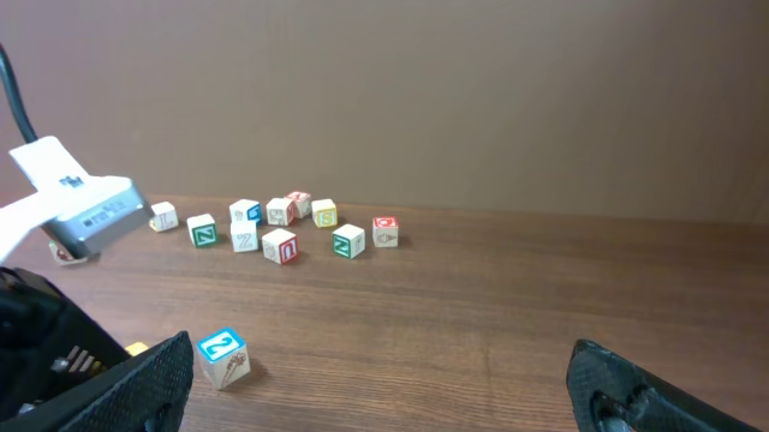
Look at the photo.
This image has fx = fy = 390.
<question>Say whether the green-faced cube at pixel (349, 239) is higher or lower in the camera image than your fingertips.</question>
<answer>higher</answer>
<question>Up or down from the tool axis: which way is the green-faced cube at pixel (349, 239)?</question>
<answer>down</answer>
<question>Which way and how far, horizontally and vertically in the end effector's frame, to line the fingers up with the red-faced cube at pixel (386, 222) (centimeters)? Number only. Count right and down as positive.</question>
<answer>(0.5, 15.1)</answer>
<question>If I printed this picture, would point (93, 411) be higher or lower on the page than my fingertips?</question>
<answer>lower</answer>
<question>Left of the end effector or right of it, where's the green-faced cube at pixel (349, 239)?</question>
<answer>left</answer>
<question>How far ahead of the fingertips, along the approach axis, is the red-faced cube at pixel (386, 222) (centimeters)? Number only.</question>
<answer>39.2</answer>
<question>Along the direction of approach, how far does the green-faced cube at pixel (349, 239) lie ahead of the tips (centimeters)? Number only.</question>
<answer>35.1</answer>
